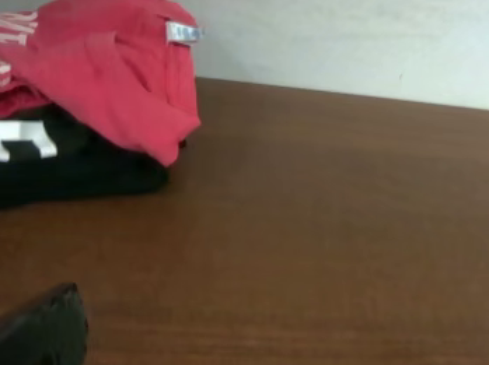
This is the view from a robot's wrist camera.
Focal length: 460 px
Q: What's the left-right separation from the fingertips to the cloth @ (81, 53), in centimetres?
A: 17.1 cm to the left
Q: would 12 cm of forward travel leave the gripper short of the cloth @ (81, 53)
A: Yes
